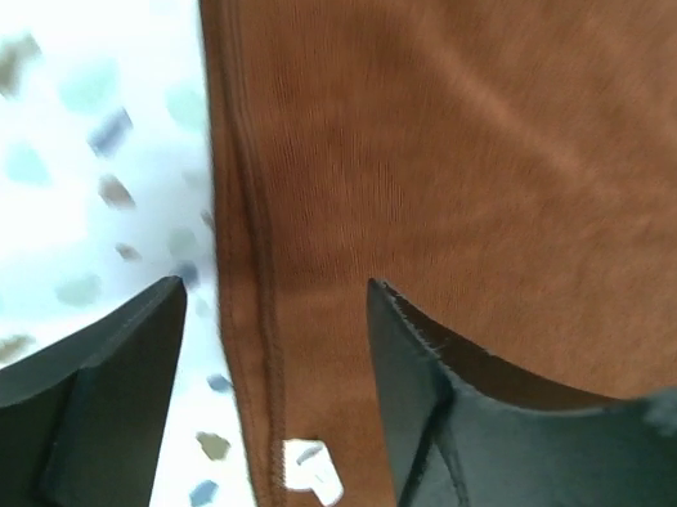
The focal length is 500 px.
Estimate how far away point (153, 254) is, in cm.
17.7
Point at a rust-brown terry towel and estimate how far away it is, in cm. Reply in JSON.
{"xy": [457, 79], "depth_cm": 18.0}
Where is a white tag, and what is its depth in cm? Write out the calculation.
Position in the image: (309, 465)
Edges: (284, 474), (336, 472)
Size in pixels = √((336 − 284)² + (474 − 472)²) = 52 px
Real size ≈ 2.5 cm
Distance from the camera = focal length × real size ÷ size in pixels = 500 × 2.5 ÷ 52 = 24.0 cm
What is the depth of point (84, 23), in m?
0.15
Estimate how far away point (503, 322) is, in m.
0.23
